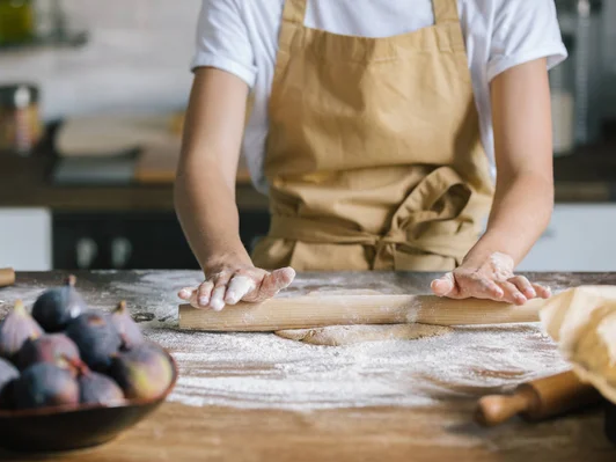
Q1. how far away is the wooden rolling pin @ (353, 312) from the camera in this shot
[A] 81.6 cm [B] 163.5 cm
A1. B

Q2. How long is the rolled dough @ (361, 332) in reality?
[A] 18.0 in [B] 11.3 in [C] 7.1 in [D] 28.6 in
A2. C

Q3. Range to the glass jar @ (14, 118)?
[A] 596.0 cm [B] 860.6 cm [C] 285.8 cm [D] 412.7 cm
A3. C

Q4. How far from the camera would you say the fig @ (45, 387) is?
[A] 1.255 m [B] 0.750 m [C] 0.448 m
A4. A

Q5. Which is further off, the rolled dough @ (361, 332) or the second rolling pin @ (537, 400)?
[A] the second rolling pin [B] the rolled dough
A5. B

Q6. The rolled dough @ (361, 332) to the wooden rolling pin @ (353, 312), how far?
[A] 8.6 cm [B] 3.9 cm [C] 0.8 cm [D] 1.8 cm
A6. B

